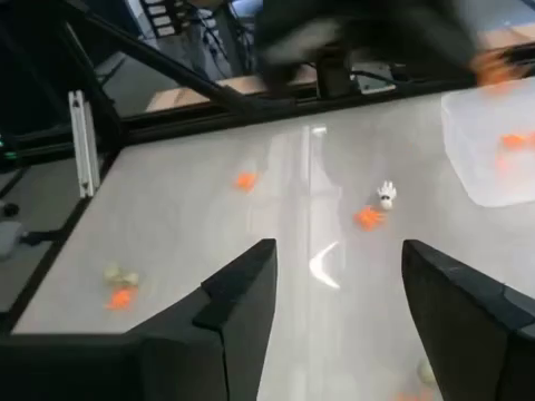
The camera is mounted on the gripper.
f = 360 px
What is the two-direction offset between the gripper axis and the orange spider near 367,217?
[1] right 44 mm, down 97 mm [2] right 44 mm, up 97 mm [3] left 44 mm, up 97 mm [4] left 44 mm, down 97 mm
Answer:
1
